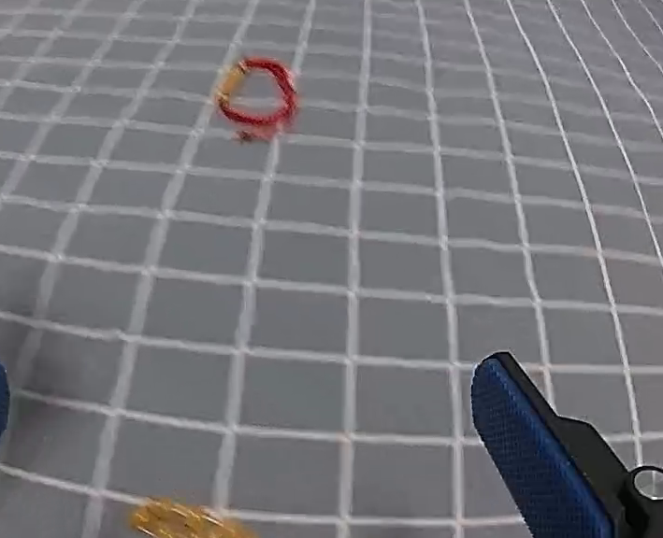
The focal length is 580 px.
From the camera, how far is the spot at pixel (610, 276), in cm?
Somewhere near 30.7 centimeters.

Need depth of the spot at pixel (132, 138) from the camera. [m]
The camera is 0.330 meters from the spot at pixel (132, 138).

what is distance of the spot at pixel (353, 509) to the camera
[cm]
Close to 22.2 centimeters.

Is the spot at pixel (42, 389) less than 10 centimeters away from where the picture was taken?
no

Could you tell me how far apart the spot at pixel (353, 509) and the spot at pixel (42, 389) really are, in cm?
14.4 centimeters

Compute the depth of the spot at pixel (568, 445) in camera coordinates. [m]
The spot at pixel (568, 445) sits about 0.087 meters away.

